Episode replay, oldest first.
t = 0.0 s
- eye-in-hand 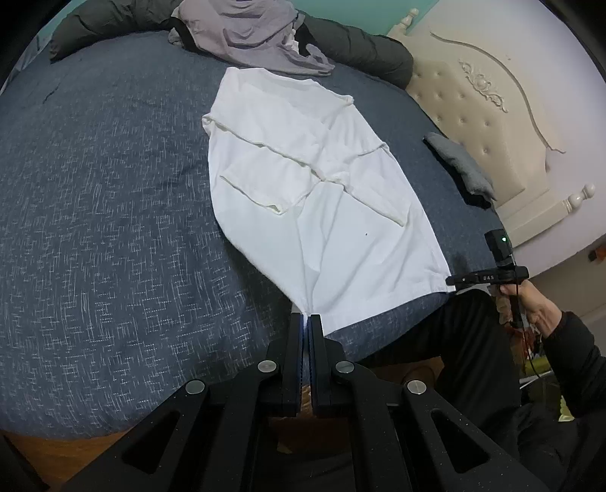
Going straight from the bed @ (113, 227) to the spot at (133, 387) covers 15.9 centimetres.
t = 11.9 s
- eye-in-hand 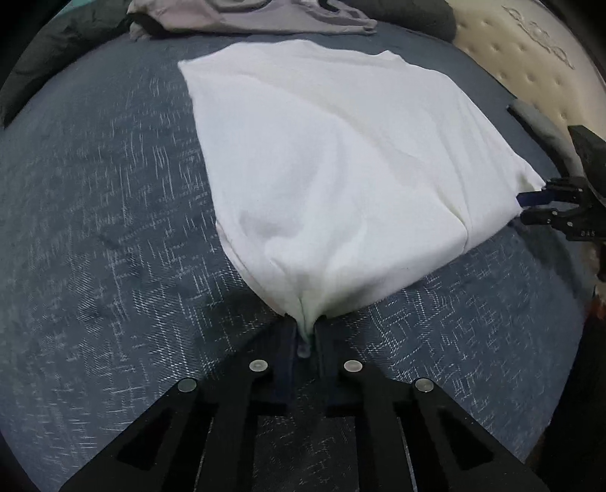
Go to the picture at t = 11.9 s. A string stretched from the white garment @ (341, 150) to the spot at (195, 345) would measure 13.1 centimetres.
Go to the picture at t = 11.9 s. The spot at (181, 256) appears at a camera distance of 9.6 centimetres.
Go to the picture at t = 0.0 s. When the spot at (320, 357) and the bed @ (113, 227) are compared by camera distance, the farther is the bed @ (113, 227).
